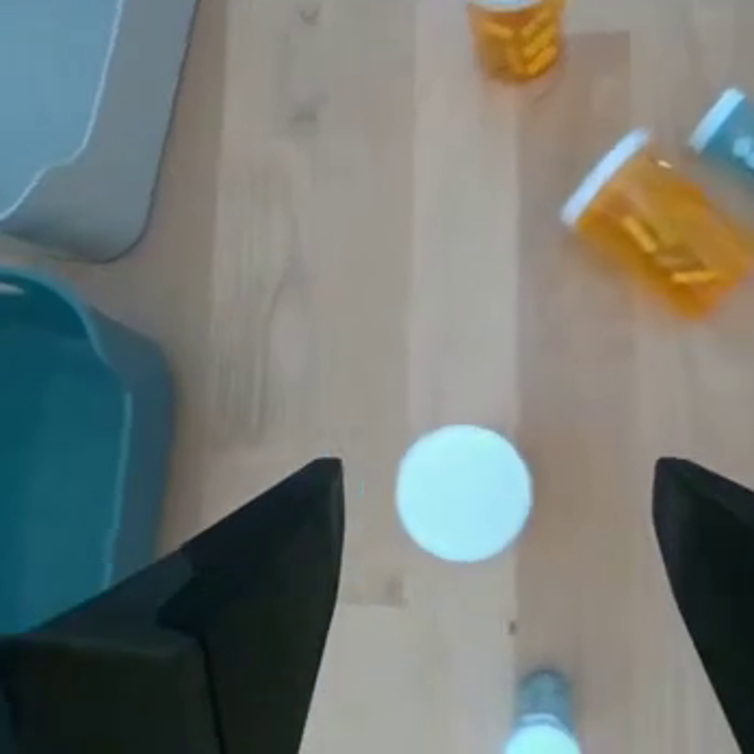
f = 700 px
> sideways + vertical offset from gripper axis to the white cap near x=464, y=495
left by 2 mm and down by 61 mm
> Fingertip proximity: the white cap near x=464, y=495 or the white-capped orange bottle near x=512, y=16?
white cap
